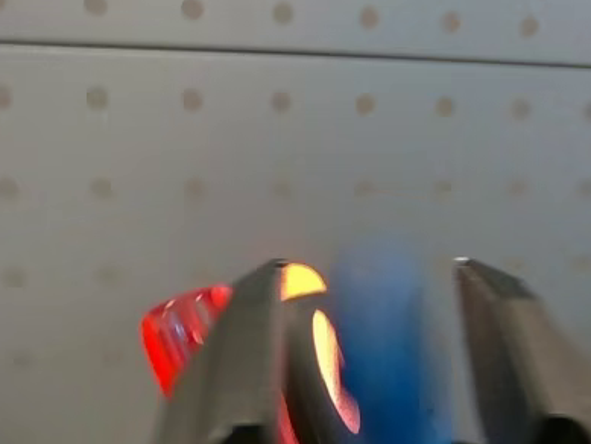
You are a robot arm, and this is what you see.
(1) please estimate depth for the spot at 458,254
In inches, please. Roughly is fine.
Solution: 7 in
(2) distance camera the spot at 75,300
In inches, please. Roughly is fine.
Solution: 6 in
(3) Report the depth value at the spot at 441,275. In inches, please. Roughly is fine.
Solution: 7 in
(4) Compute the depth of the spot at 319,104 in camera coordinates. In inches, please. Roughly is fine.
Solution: 6 in
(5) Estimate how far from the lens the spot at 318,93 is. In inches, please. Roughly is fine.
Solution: 6 in
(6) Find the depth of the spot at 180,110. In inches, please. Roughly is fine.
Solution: 6 in
